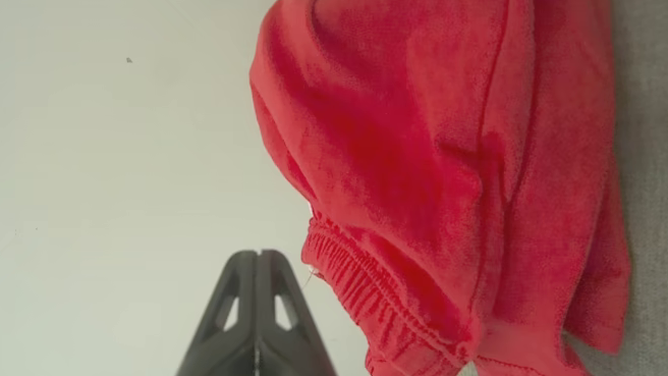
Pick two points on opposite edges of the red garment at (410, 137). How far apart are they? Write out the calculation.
Physical size ≈ 13.3 cm
Edges: (267, 148), (612, 122)
Size in pixels = √((612 - 267)² + (148 - 122)²) = 346 px
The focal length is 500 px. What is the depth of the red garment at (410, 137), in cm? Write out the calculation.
Depth = focal length · physical size / size in pixels = 500 · 13.3 / 346 = 19.2 cm
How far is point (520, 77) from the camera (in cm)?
16.4
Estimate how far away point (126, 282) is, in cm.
58.9
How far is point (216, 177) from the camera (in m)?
0.568
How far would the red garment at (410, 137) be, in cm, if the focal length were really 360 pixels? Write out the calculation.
Depth = focal length · physical size / size in pixels = 360 · 13.3 / 346 = 13.8 cm
